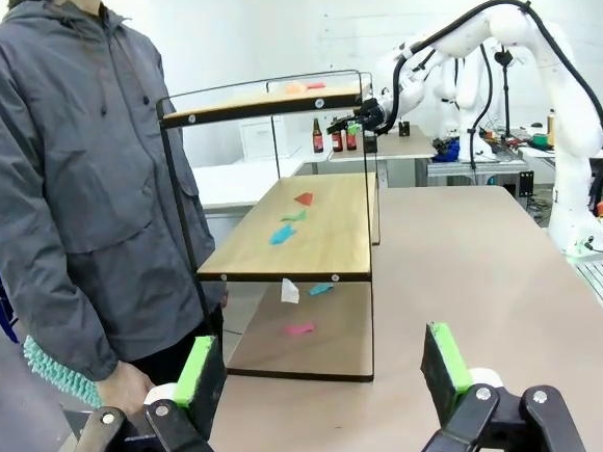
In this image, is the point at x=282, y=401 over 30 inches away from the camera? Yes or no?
no
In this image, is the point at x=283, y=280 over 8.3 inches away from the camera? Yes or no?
yes
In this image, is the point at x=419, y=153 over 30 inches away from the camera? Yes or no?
yes
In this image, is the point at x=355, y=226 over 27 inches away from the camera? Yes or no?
no
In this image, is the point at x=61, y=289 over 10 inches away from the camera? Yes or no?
yes
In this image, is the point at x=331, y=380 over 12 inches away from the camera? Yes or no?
yes
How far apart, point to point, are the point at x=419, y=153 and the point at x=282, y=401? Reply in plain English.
Best guess: 71.6 inches.
